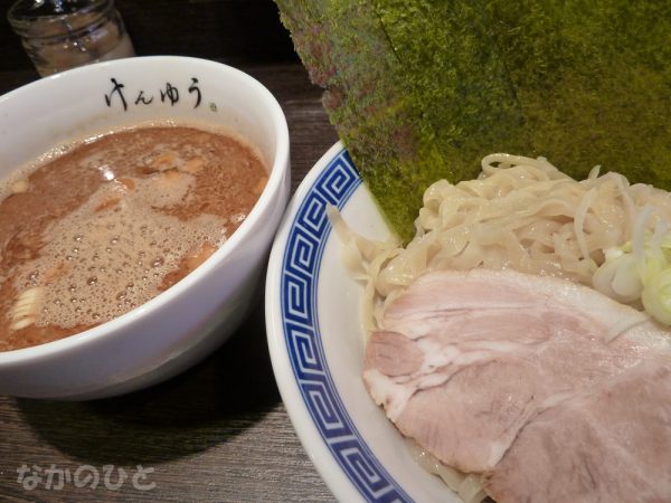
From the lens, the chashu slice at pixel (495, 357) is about 291 millimeters away.
